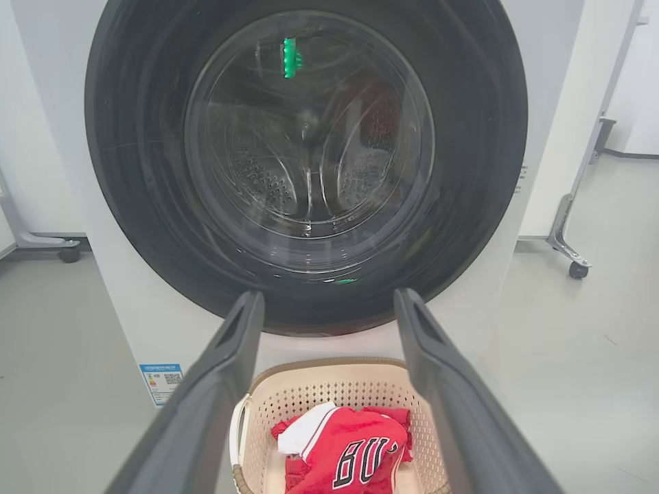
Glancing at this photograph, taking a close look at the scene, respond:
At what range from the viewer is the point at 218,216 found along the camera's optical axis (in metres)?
0.433

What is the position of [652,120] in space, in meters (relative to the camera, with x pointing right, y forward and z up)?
(2.536, 2.552, 0.996)

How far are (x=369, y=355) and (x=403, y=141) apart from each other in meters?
0.326

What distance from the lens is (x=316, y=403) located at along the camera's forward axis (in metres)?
0.543

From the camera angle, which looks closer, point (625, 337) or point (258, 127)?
point (258, 127)

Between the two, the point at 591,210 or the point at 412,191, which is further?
the point at 591,210

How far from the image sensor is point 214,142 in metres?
0.402

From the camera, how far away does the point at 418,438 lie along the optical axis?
501 millimetres

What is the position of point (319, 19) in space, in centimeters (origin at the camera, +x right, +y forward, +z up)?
(-0.9, 32.8, 22.6)

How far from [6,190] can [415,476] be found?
1.177 meters

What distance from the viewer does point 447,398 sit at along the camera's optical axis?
0.227ft

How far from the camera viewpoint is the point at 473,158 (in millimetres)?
358

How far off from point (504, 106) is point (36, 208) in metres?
1.143

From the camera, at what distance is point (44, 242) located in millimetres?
960

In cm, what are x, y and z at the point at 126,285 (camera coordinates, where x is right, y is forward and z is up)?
(-27.5, 45.2, -5.4)

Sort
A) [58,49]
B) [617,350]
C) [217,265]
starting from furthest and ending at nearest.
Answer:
[617,350]
[217,265]
[58,49]

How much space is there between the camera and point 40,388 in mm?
621

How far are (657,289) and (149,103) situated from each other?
136.8 cm

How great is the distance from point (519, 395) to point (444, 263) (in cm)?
41.3

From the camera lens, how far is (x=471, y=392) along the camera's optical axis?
6.8 centimetres

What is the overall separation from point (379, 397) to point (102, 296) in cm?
76.4

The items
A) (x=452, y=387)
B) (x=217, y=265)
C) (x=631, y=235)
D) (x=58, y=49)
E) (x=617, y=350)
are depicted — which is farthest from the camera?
(x=631, y=235)
